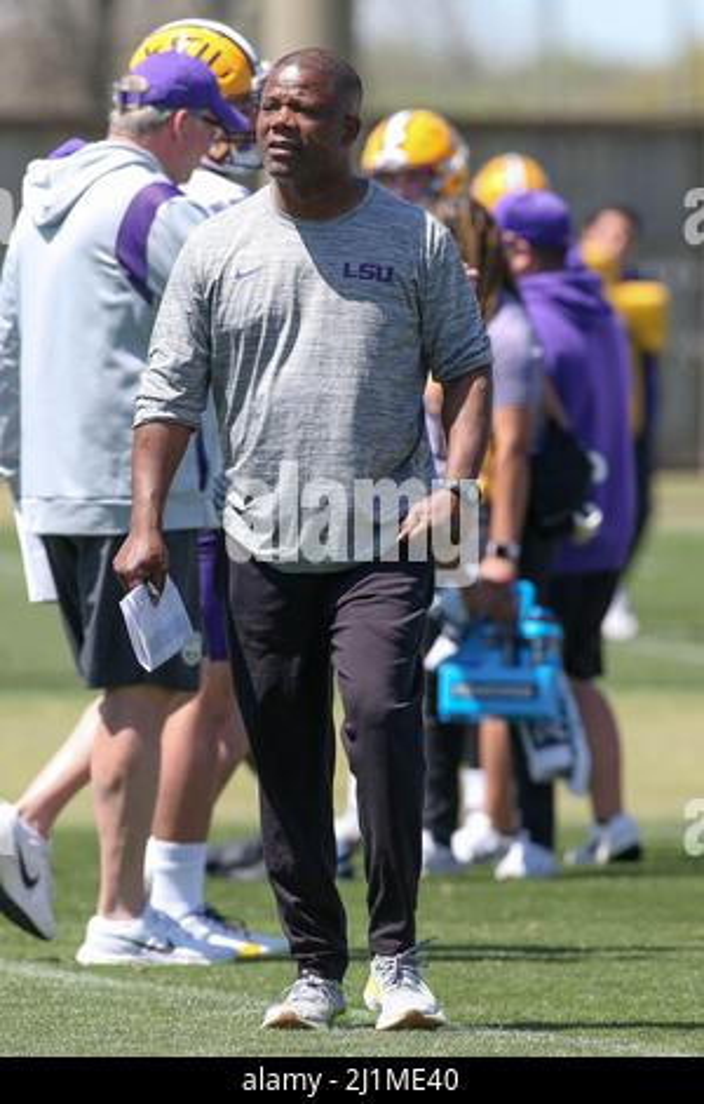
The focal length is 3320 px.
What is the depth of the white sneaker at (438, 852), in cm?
1125.8
